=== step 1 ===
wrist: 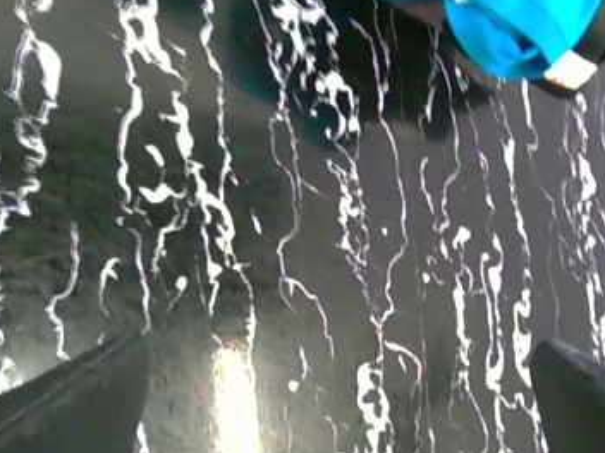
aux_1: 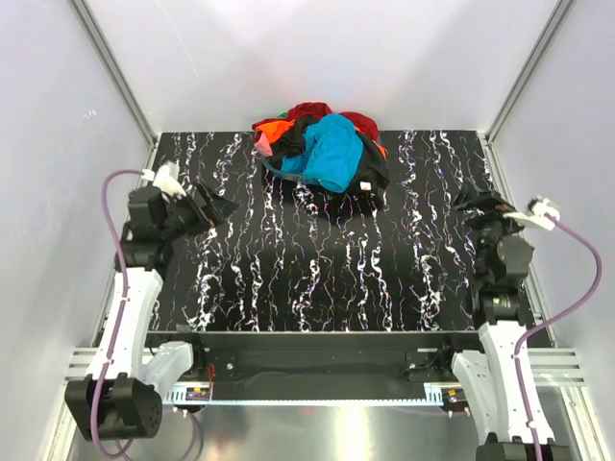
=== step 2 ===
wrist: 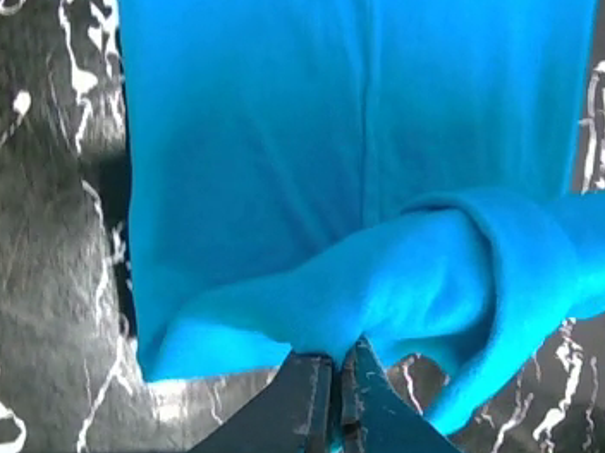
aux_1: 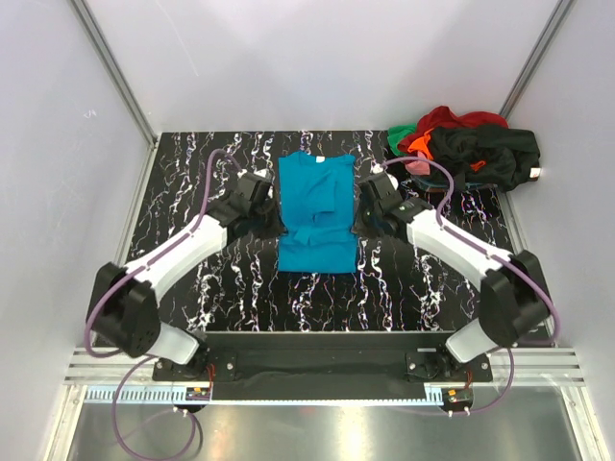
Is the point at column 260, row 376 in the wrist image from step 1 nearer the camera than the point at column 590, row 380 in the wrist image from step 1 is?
No
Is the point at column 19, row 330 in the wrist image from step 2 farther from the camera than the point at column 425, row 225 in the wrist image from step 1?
No
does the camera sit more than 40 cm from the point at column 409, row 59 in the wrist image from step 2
No
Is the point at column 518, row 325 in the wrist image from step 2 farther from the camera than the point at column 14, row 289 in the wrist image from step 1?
No
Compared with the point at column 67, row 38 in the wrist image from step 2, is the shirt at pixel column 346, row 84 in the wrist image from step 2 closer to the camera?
No
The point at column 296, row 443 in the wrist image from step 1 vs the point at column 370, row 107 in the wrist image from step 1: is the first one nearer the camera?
Yes
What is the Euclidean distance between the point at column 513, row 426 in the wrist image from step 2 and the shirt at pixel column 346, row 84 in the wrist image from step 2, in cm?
~21.2 cm
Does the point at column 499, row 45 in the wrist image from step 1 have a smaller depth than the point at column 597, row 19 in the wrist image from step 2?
No
